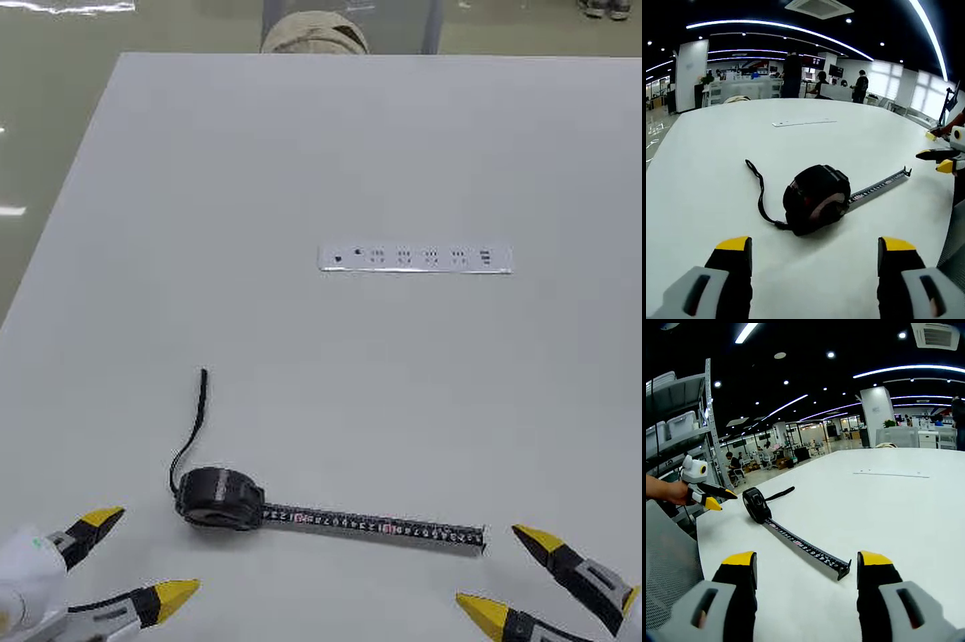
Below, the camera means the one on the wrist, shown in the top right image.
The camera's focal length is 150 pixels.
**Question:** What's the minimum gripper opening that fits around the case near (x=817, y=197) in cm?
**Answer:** That'd be about 8.4 cm.

